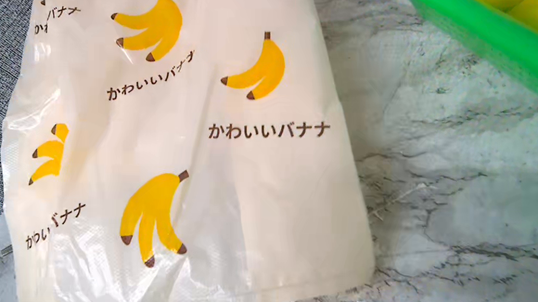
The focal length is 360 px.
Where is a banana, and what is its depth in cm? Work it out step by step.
Pixel: (161, 21)
Edge pixels: (119, 45), (181, 13)
Size in the image = √((181 − 119)² + (45 − 13)²) = 70 px
Actual size ≈ 6.0 cm
Distance = focal length × actual size ÷ size in the image = 360 × 6.0 ÷ 70 = 30.9 cm
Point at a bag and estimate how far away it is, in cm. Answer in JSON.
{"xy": [183, 199], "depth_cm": 23.7}
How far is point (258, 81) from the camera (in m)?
0.247
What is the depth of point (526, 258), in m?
0.212
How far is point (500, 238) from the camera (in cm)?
22.3
